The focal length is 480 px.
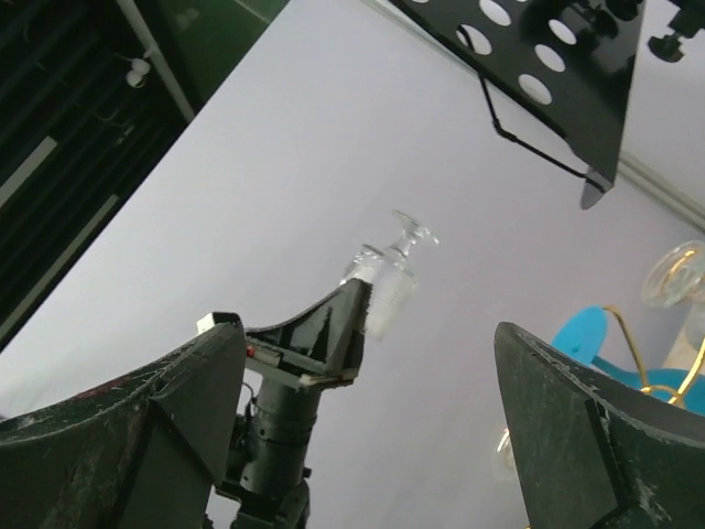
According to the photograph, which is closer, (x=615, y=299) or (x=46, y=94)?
(x=615, y=299)

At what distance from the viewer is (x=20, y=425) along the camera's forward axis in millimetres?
76

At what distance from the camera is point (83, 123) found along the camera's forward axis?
234.7 centimetres

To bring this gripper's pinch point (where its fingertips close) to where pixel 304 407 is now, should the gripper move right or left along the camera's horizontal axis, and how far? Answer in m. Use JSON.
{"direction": "left", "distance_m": 0.047}

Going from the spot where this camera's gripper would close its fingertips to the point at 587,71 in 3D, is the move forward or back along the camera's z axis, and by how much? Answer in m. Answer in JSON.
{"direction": "forward", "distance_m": 0.143}

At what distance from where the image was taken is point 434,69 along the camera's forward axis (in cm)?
90.6

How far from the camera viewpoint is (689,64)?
25.67 inches

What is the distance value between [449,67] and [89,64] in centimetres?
198.5

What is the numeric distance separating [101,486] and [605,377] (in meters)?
0.095

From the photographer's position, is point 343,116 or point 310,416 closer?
point 310,416

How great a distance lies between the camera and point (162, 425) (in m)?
0.093

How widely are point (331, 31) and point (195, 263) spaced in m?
0.501

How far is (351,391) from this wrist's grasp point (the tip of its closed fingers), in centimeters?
68.7

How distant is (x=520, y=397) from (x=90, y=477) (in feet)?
0.316

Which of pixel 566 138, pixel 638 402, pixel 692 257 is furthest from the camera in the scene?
pixel 692 257

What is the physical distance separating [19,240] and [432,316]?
2422 mm

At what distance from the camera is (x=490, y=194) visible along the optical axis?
2.872 ft

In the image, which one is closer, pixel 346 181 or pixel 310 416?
pixel 310 416

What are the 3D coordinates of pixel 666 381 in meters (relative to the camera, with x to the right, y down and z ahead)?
(0.244, 0.091, 0.353)

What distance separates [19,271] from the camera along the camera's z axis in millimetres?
2567

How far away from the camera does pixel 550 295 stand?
854 mm

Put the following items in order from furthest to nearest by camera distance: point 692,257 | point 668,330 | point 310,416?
1. point 668,330
2. point 310,416
3. point 692,257

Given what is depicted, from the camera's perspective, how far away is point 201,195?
0.847 metres

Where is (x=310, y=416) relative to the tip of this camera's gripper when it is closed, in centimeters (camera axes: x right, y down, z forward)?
(-4.3, 11.6, 28.6)

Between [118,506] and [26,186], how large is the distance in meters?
2.693

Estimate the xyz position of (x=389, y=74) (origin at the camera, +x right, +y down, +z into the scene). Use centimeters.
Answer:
(7.1, -35.9, 89.8)

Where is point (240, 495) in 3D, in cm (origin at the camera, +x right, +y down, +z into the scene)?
(-10.2, 21.1, 43.8)
